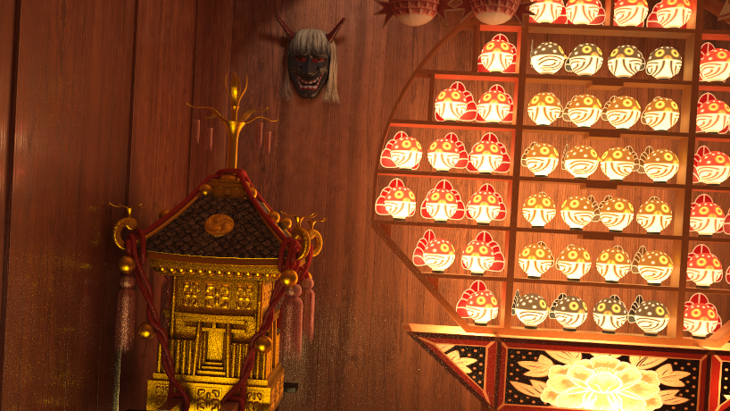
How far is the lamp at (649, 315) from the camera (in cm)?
343.7
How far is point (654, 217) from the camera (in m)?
3.357
